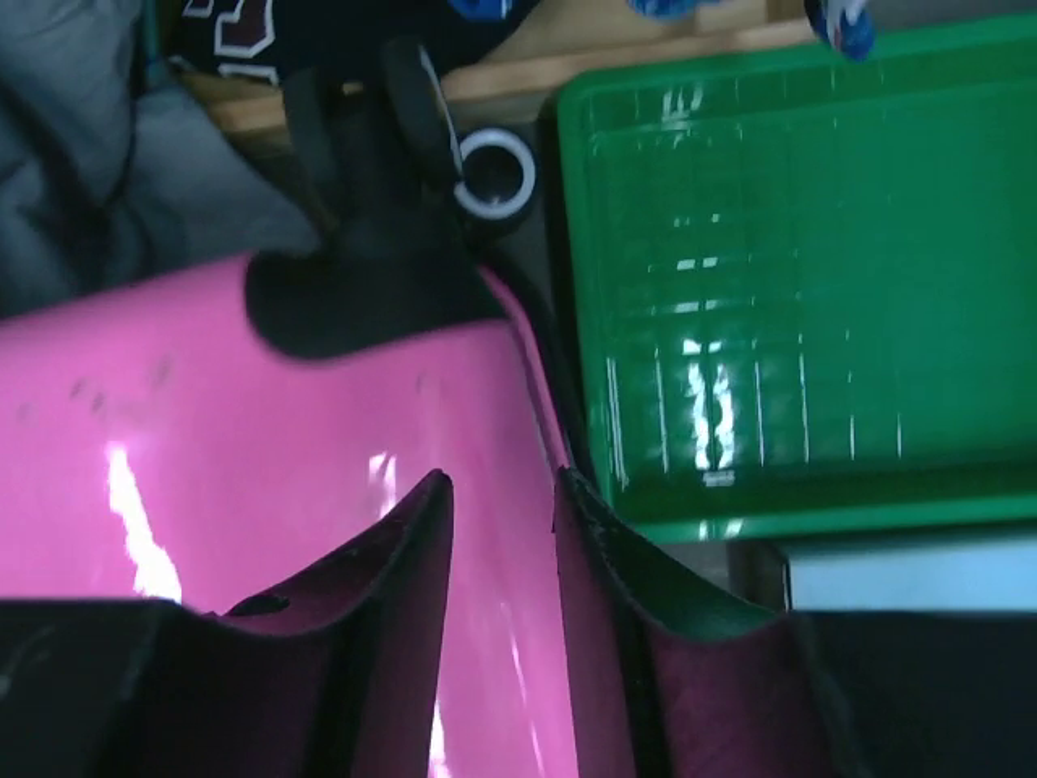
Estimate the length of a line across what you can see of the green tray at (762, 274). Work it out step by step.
Actual size ~ 25.8 cm
Edge pixels: (791, 47), (823, 531)
Size in the image = sqrt((823 - 791)**2 + (531 - 47)**2) = 485 px
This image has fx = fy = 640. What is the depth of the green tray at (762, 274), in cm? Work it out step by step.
Depth = focal length * actual size / size in the image = 640 * 25.8 / 485 = 34.0 cm
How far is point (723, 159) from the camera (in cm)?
37.1
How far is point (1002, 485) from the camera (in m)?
0.349
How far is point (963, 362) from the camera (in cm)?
37.4
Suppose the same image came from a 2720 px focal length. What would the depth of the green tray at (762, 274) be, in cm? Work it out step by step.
Depth = focal length * actual size / size in the image = 2720 * 25.8 / 485 = 144.7 cm
